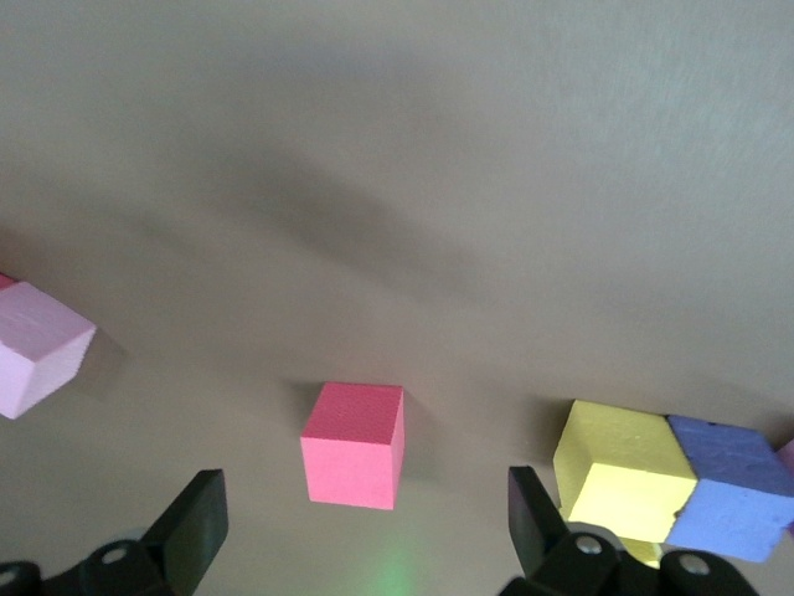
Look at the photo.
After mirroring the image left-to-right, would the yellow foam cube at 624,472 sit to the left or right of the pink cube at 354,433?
left

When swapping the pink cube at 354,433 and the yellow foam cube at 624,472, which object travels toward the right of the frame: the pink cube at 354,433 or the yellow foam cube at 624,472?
the pink cube

